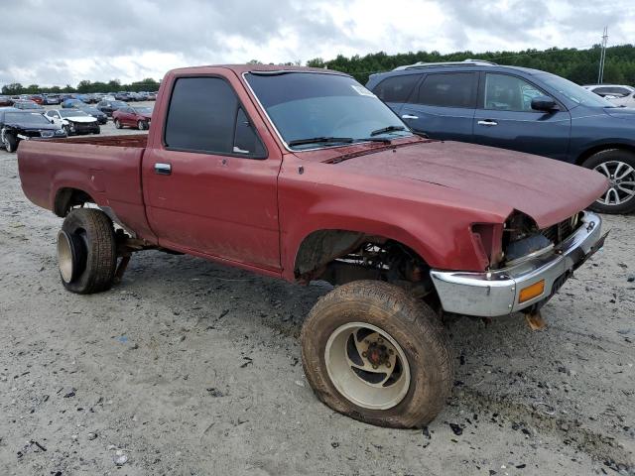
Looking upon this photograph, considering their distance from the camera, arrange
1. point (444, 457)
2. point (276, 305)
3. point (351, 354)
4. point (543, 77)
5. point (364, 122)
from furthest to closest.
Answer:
point (543, 77), point (276, 305), point (364, 122), point (351, 354), point (444, 457)

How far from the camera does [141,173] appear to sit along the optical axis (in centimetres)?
385

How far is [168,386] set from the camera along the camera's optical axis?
320 centimetres

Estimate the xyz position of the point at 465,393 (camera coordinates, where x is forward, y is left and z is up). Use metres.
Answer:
(3.06, -0.87, -0.91)

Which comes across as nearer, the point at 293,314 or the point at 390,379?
the point at 390,379

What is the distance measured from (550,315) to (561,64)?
6800 cm

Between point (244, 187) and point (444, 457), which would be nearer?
point (444, 457)

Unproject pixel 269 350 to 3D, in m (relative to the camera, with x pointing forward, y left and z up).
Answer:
(3.62, 0.33, -0.78)

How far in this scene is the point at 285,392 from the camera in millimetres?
3117

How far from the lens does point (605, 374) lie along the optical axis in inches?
125

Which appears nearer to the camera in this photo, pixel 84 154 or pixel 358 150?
pixel 358 150

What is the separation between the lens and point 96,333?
391cm

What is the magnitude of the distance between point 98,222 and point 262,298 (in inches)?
61.7

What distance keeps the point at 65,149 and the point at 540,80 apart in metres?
5.70

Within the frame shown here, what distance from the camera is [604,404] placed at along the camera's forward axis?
9.48ft

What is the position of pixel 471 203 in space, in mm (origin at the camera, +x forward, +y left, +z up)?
(2385, -703, 156)

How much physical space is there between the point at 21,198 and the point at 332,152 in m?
8.19

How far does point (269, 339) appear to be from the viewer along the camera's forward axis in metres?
3.78

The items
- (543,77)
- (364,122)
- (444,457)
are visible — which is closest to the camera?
(444,457)

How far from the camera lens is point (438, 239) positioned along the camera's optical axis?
2426mm

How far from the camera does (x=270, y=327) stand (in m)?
3.96

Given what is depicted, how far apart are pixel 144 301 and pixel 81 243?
77cm

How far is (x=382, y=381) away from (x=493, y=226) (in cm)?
107
